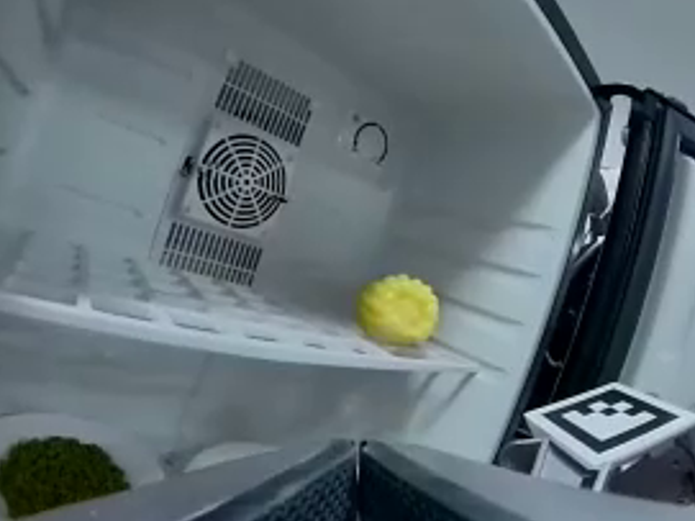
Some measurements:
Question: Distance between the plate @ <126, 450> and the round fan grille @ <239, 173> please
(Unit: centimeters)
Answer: I get 24.8 cm.

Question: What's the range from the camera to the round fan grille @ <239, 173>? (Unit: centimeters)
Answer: It's 31.7 cm away.

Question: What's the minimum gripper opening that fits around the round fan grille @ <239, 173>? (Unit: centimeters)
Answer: The round fan grille @ <239, 173>: about 7.7 cm.

